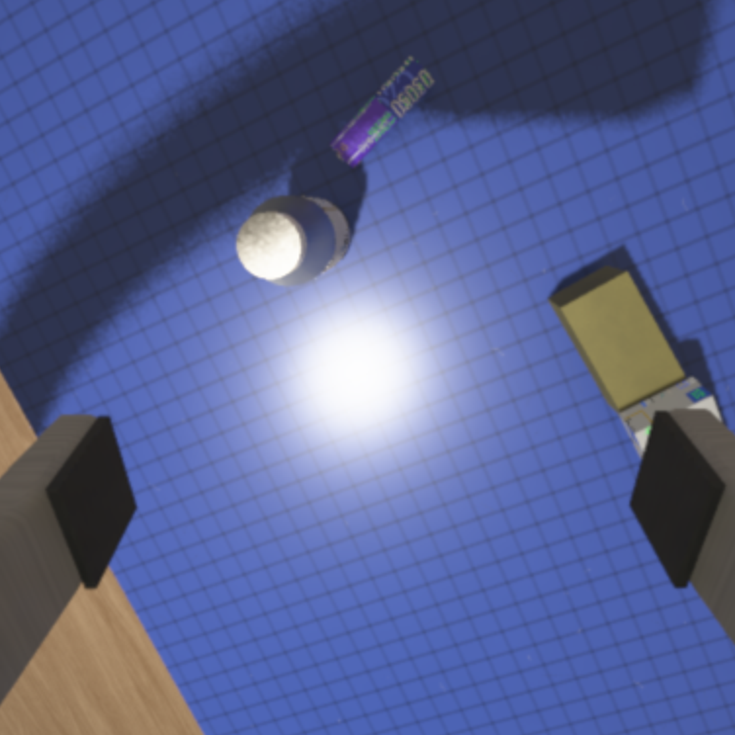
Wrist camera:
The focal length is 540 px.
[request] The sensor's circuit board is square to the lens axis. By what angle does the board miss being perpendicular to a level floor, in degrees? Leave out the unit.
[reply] 73
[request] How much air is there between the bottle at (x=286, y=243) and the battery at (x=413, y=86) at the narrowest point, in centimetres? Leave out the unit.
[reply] 2.6
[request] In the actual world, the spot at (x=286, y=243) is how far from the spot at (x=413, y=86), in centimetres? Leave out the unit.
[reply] 14.1
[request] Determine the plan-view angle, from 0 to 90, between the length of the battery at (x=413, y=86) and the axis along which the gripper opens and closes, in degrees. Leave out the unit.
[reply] 44
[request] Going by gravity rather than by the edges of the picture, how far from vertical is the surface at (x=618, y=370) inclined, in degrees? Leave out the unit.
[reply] 90
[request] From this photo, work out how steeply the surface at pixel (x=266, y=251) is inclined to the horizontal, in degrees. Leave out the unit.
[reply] 0
